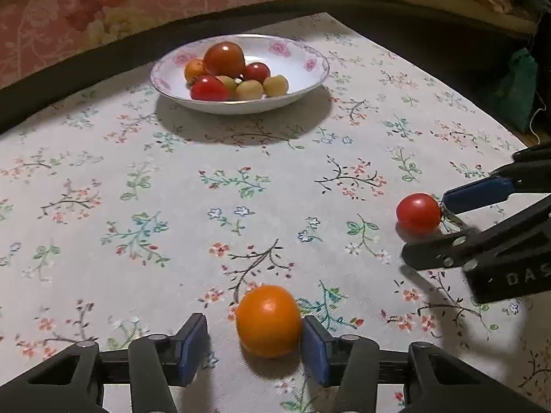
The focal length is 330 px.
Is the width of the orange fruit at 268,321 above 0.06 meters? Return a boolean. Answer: false
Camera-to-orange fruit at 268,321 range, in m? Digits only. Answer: 0.145
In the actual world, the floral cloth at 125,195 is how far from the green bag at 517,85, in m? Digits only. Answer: 1.232
